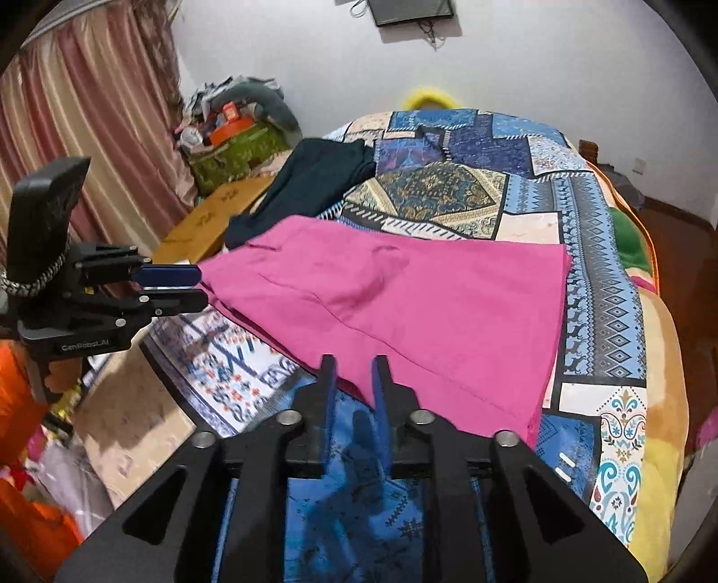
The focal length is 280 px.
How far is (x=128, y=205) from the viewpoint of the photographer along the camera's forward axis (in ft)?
4.09

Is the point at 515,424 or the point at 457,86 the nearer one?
the point at 515,424

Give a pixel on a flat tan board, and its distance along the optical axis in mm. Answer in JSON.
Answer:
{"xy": [211, 215], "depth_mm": 811}

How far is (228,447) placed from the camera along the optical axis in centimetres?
6.6

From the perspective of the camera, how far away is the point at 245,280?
225 mm

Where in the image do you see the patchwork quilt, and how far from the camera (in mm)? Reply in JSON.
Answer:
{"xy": [449, 192], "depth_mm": 389}

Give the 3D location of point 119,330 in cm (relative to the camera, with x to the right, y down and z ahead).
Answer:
(-13.0, 1.8, 11.4)

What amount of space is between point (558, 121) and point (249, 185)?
5.012 feet

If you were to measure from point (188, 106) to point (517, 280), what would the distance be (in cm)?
227.8

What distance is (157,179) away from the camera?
1394 millimetres

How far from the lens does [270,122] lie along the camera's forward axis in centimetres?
150.9

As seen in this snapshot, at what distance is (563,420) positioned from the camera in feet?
0.45

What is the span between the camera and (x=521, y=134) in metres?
0.45

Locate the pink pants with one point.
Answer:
[404, 304]

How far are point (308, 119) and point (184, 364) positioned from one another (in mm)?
1820

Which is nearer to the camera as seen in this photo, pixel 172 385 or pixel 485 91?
pixel 172 385

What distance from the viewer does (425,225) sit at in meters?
0.37

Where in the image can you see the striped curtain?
[90,111]

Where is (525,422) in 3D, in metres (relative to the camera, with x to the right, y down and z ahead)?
(0.116, 0.082, 0.143)

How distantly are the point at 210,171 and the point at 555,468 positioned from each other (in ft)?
6.65

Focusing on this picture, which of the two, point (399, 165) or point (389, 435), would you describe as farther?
point (399, 165)
